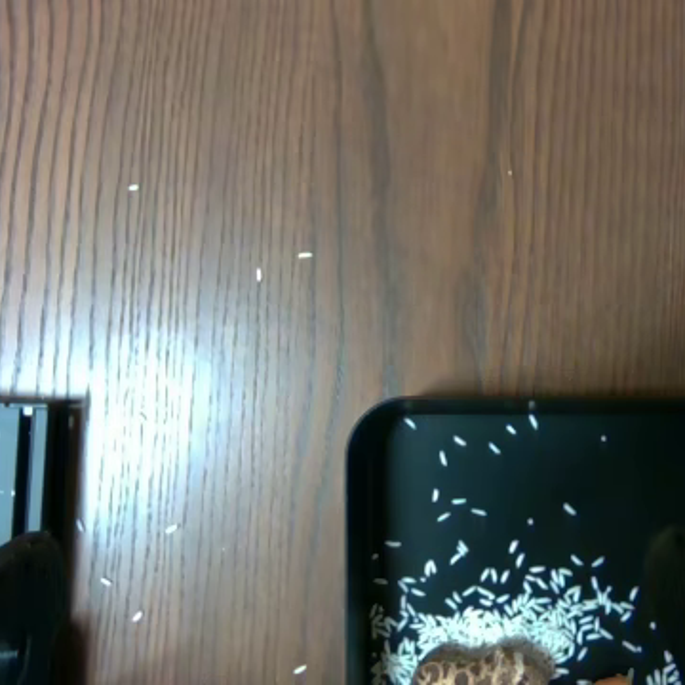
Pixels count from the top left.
Horizontally, the black tray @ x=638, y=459 is offset from the gripper to the right.
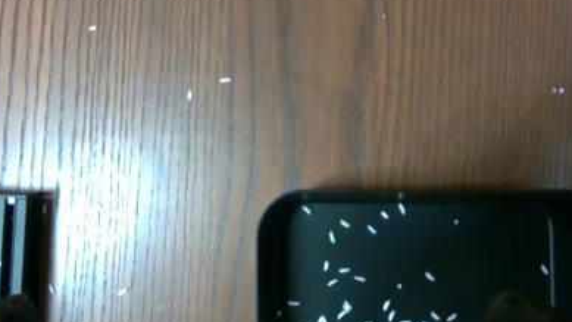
Horizontally, the black tray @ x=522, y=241 is offset from the gripper to the right.
